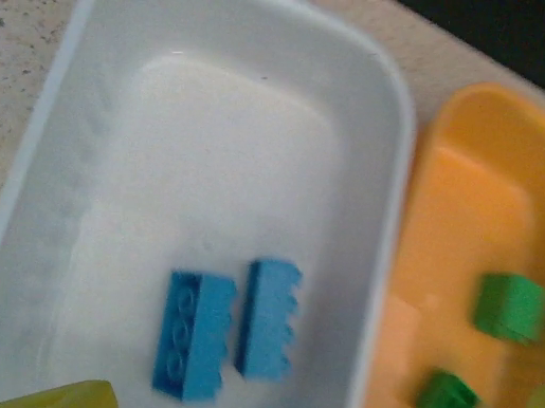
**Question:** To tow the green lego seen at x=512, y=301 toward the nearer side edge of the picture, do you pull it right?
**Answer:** yes

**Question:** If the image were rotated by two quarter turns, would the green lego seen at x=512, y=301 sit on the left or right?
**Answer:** left

